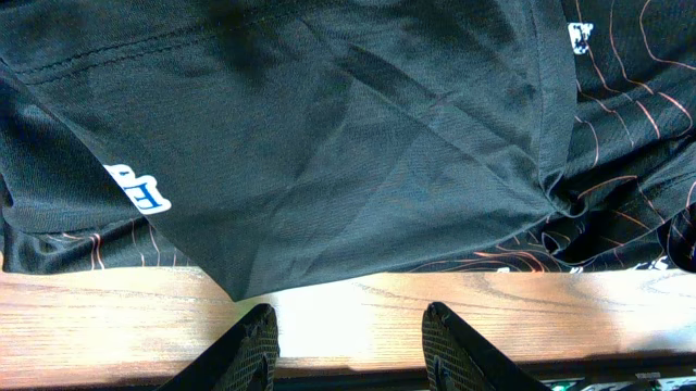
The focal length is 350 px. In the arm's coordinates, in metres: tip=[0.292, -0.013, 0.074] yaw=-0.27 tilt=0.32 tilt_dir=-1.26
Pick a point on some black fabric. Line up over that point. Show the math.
Black fabric: at (373, 136)
Where the gripper would land: (318, 169)
Error right in the picture ~ 0.023 m
Error up in the picture ~ 0.011 m
Picture right, in the arm's axes = (cos(yaw), sin(yaw)) = (cos(-0.27), sin(-0.27)) = (0.964, -0.267)
Picture up, in the arm's axes = (-sin(yaw), cos(yaw)) = (0.267, 0.964)
Move = error right * picture right + error up * picture up = 0.023 * (0.964, -0.267) + 0.011 * (0.267, 0.964) = (0.025, 0.004) m
Target = tip + move = (0.292, -0.013) + (0.025, 0.004) = (0.317, -0.009) m
Distance to move = sqrt(0.025**2 + 0.004**2) = 0.025 m
Lined up before moving (within 0.02 m)? 0.025 >= 0.02, so no
